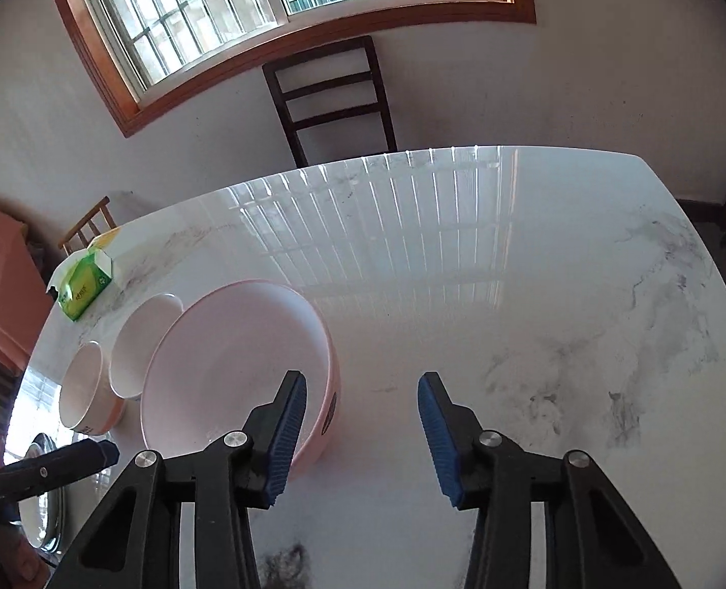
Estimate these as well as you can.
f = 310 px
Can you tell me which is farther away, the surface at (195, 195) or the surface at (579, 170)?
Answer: surface at (195, 195)
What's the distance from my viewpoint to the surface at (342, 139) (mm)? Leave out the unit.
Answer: 958
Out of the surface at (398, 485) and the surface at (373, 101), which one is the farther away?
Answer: surface at (373, 101)
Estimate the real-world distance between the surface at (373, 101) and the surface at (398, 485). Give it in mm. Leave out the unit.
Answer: 992
